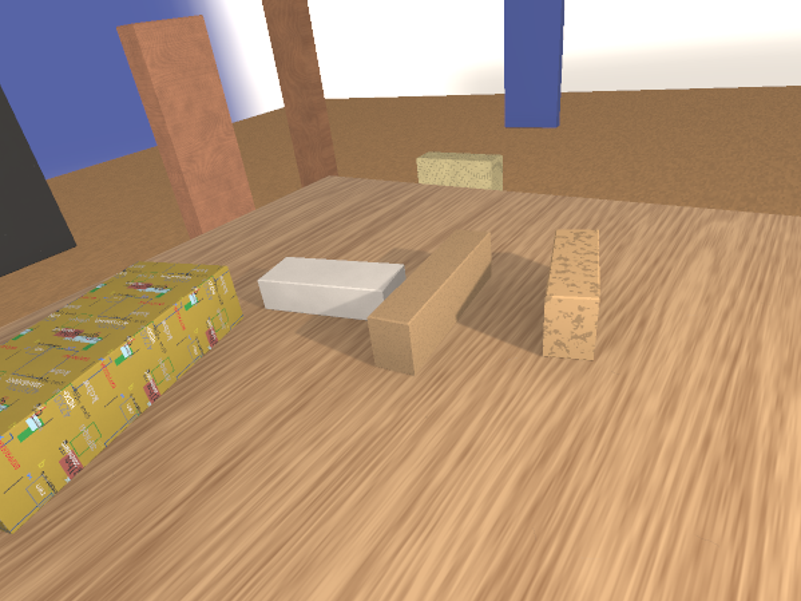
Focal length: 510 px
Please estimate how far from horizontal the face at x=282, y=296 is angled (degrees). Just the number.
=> 90
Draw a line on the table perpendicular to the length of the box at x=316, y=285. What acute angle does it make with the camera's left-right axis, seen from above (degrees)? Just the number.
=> 65
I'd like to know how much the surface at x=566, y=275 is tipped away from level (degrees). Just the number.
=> 0
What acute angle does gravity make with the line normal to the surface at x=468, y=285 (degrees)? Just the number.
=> 90
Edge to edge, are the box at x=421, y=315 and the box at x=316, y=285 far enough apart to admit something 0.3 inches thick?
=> yes
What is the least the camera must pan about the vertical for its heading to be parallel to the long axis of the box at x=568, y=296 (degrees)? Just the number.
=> 21
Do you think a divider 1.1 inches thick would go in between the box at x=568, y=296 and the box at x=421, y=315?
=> yes
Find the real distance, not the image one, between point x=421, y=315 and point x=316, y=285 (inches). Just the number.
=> 3.6
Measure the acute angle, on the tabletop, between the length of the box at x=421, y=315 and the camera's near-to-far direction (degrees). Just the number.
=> 32
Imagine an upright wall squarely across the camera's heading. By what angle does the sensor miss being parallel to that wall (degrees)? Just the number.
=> 29
